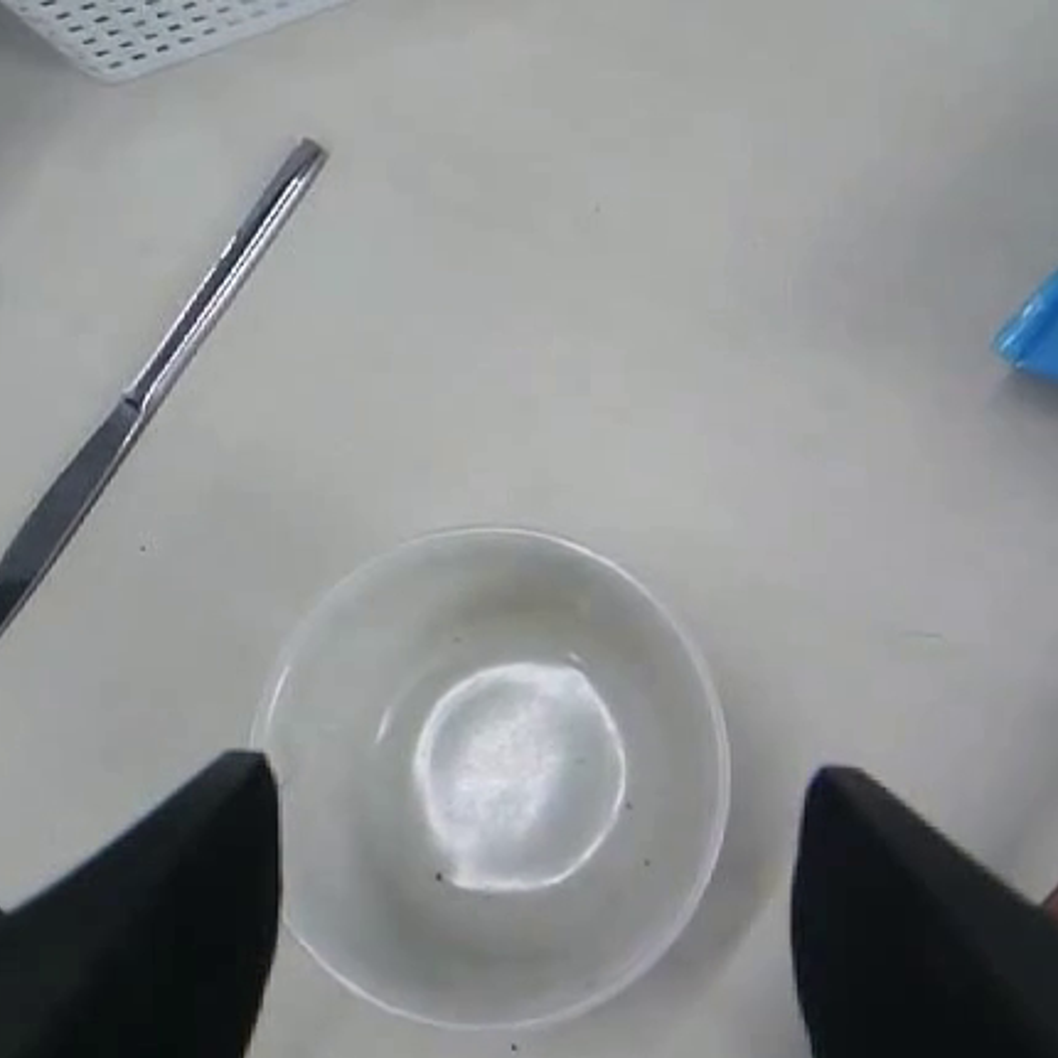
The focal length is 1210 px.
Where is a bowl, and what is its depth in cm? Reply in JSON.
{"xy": [493, 724], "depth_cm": 35.8}
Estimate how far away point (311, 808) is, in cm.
33.5
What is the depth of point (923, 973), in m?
0.088
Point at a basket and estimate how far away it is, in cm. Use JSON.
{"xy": [94, 43], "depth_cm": 46.2}
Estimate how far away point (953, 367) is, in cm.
36.2
